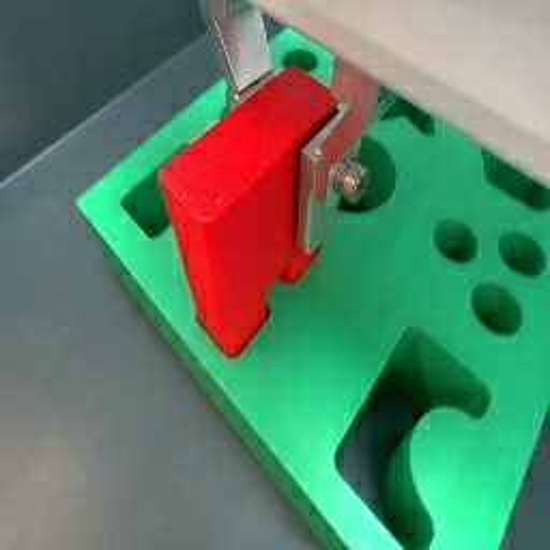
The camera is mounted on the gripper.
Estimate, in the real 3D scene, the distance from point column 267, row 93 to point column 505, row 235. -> about 5.4 inches
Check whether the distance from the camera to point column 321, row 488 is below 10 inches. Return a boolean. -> true
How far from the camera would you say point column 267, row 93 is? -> about 4.9 inches
